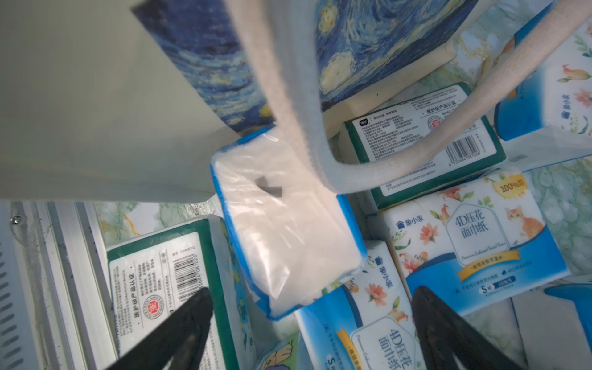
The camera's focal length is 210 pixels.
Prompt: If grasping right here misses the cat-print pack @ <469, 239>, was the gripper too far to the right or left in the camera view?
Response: left

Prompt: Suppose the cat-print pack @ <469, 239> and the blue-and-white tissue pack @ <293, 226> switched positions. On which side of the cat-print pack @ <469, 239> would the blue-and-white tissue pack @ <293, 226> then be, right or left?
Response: right

